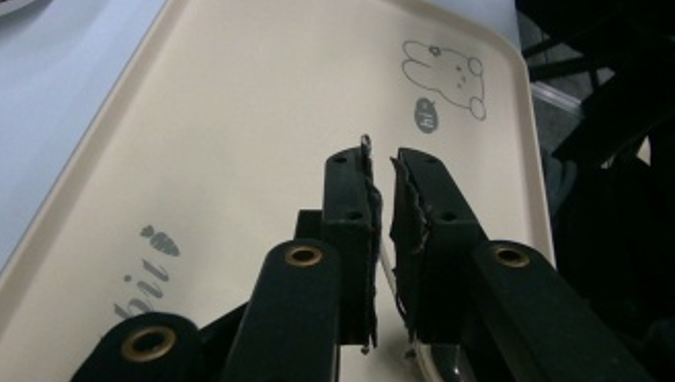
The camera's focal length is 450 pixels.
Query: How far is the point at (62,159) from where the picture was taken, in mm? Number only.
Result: 211
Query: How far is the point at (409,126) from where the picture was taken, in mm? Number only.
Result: 300
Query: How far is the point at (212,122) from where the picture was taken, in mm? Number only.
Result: 247
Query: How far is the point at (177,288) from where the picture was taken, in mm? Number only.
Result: 200
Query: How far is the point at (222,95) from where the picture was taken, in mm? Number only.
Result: 258
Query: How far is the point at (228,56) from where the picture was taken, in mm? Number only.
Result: 273
